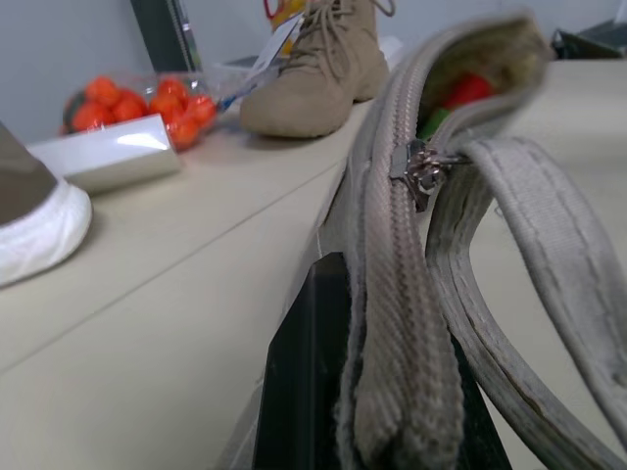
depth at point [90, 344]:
202 millimeters
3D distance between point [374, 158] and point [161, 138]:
312 millimeters
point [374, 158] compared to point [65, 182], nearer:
Point [374, 158]
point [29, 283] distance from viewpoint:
265 millimeters
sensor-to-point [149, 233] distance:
300 millimeters
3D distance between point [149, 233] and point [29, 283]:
85 millimeters
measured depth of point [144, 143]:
336 millimeters
